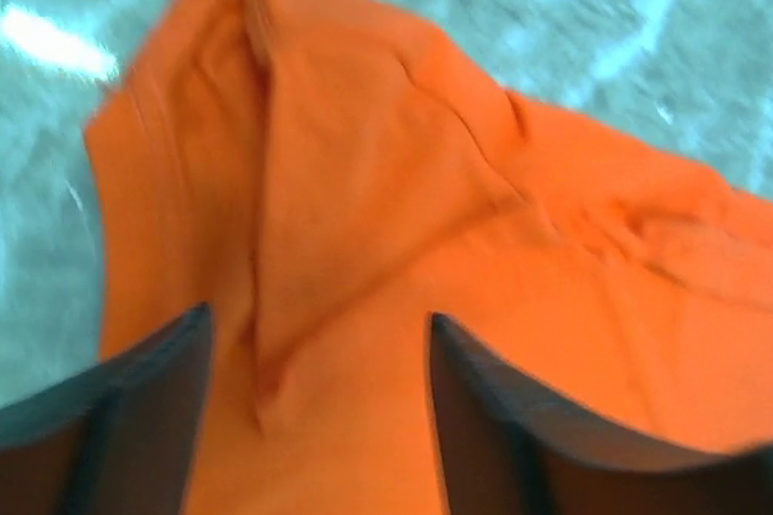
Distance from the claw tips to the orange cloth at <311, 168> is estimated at 91 mm.
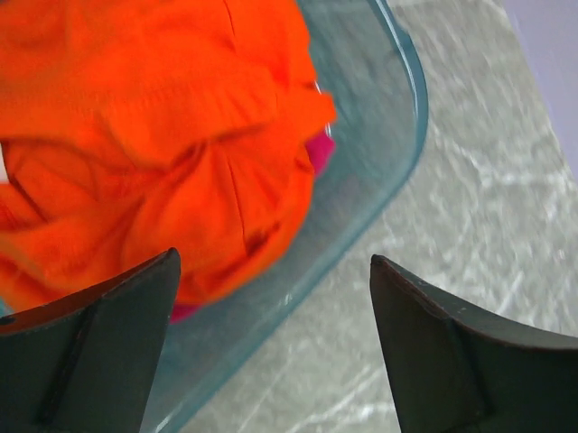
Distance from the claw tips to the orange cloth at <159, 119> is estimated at 89 mm.
